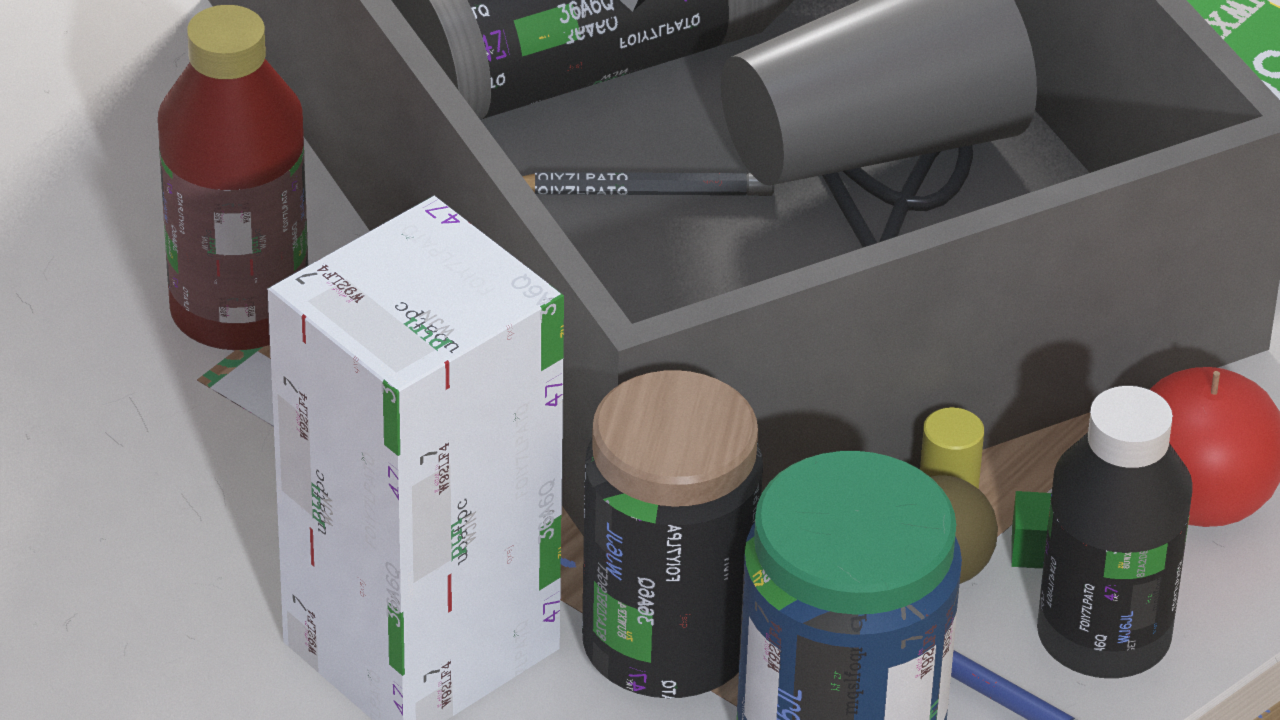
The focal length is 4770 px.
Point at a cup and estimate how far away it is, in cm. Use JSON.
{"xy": [880, 86], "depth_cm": 195.9}
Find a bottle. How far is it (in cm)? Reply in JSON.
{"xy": [230, 182], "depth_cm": 187.5}
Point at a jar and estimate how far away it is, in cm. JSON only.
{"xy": [668, 532], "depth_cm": 173.2}
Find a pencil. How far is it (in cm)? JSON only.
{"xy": [647, 183], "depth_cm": 200.1}
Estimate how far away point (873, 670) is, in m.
1.708
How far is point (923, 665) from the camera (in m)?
1.720
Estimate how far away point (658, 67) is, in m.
2.068
